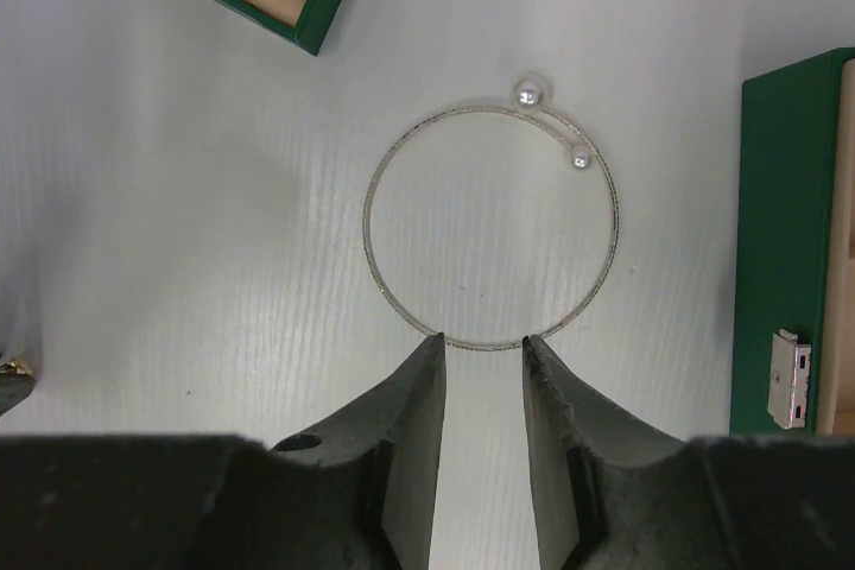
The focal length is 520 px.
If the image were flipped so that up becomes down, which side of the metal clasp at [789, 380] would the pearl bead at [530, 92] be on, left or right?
Left.
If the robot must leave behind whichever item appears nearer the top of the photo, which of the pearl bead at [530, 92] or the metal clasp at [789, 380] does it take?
The metal clasp.
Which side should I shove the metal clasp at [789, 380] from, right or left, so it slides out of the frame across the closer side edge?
Left.
